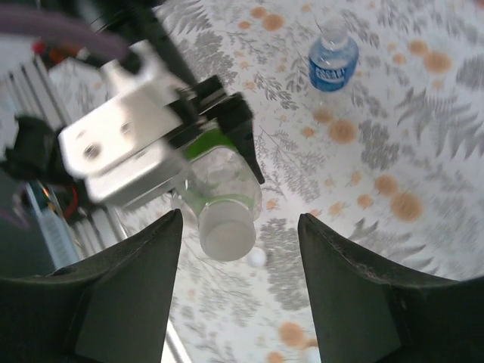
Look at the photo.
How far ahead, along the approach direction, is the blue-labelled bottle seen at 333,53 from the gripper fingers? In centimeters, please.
27.7
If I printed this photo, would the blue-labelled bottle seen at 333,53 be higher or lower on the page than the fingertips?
higher
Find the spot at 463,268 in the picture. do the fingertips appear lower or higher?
higher
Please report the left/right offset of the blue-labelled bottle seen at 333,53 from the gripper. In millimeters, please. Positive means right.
113
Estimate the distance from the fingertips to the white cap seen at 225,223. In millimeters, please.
14
